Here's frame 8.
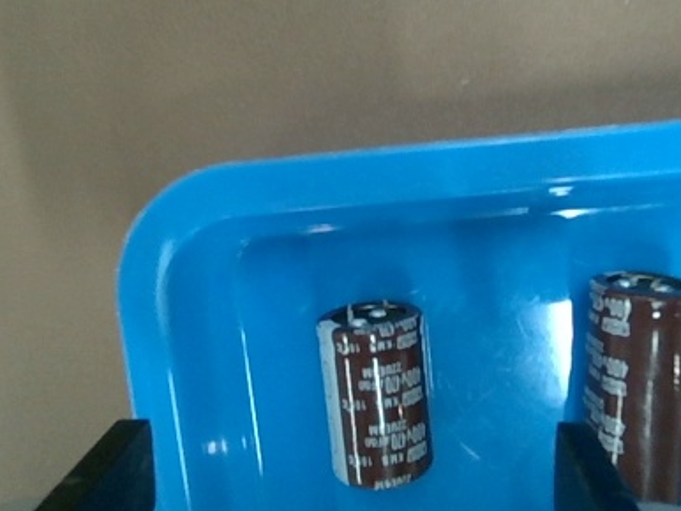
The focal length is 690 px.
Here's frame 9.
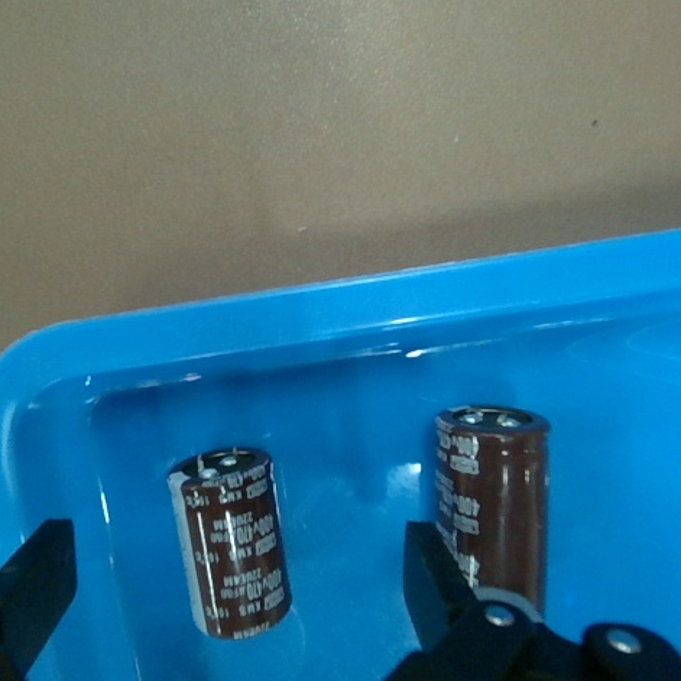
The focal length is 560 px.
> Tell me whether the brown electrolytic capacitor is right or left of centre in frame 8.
Right.
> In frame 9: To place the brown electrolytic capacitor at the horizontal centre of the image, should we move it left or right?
Right.
